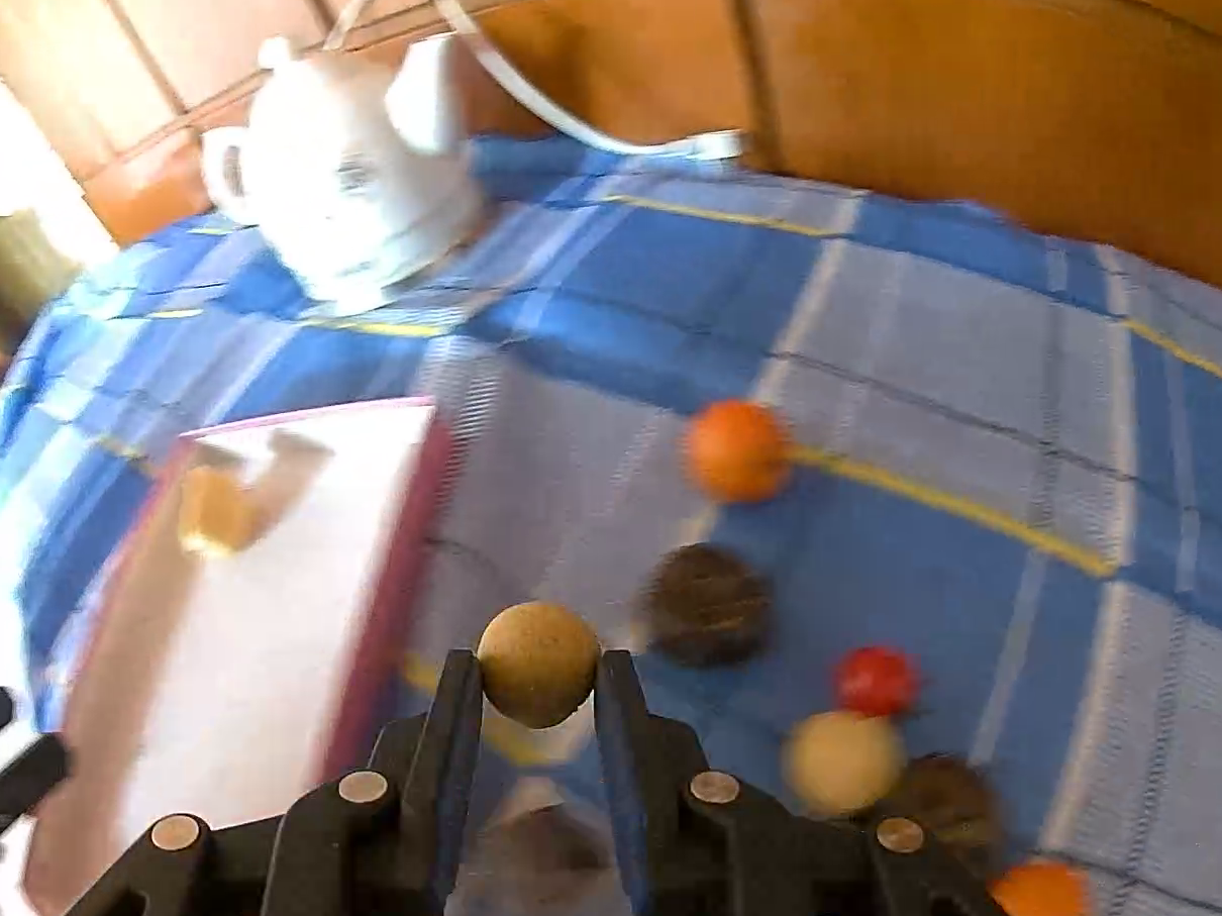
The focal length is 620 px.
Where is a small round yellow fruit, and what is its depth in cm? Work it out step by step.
Pixel: (535, 651)
Edge pixels: (508, 716), (565, 608)
Size in the image = √((565 − 508)² + (716 − 608)²) = 122 px
Actual size ≈ 2.4 cm
Depth = focal length × actual size / size in the image = 620 × 2.4 / 122 = 12.2 cm
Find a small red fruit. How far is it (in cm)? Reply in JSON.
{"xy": [878, 683], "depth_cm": 16.4}
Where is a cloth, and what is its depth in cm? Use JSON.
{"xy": [1023, 465], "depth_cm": 19.7}
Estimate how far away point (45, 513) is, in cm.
44.3
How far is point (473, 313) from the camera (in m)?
0.34
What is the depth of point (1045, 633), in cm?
16.2
